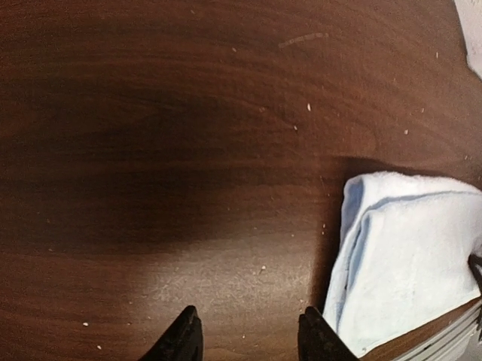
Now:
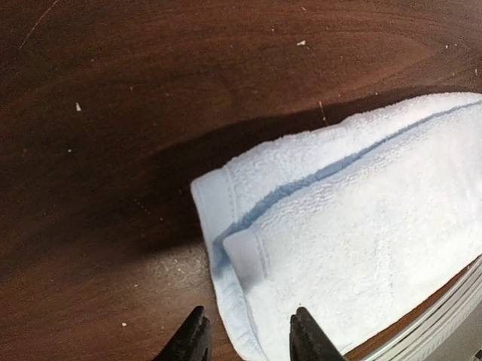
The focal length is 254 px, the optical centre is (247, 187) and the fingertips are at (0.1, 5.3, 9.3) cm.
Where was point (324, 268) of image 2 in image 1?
[388, 260]
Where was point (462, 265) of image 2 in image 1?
[451, 307]
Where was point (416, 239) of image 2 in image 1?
[431, 267]
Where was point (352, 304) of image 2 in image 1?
[391, 299]
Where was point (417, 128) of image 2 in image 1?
[443, 195]
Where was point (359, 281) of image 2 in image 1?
[399, 281]
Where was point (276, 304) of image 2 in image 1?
[365, 272]
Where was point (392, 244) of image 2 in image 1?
[419, 262]
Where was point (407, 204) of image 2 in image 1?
[431, 239]
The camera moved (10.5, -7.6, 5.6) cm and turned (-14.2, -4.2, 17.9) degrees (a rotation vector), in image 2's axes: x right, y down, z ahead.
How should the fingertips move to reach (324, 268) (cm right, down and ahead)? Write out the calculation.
Match in image 1: (388, 260)
Lens distortion: large, but it mostly cancels out here
With the camera's turn undone = (388, 260) rotated by (14.2, 4.2, -17.9) degrees = (417, 147)
Shift in y = 147 − 268 = -121 px
Pixels from centre = 147 − 187 = -40 px
Depth = (focal length × move down − pixels from centre × move ahead) / shift = (254 × (-7.6) − (-40) × 5.6) / (-121) = (-1930.4 − (-224)) / (-121) = -1706.4 / (-121) = 14.1 cm
Right of the camera ≈ 4.6 cm
Down from the camera ≈ 4.8 cm
Offset = (right, down, depth) − fingertips = (4.6, 4.8, 14.1) − (0.1, 5.3, 9.3) = (4.5, -0.5, 4.8) cm
If I closed now, would that point be between the fingertips? no
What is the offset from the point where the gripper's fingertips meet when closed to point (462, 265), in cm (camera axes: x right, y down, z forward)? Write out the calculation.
Match in image 1: (451, 307)
Lens distortion: large, but it mostly cancels out here
With the camera's turn undone = (451, 307) rotated by (14.2, 4.2, -17.9) degrees = (490, 173)
Shift in y = 173 − 265 = -92 px
Pixels from centre = 173 − 187 = -14 px
Depth = (focal length × move down − pixels from centre × move ahead) / shift = (254 × (-7.6) − (-14) × 5.6) / (-92) = (-1930.4 − (-78.4)) / (-92) = -1852 / (-92) = 20.1 cm
Right of the camera ≈ 23.8 cm
Down from the camera ≈ 8.5 cm
Offset = (right, down, depth) − fingertips = (23.8, 8.5, 20.1) − (0.1, 5.3, 9.3) = (23.7, 3.2, 10.8) cm
If I closed now, would that point be between the fingertips? no
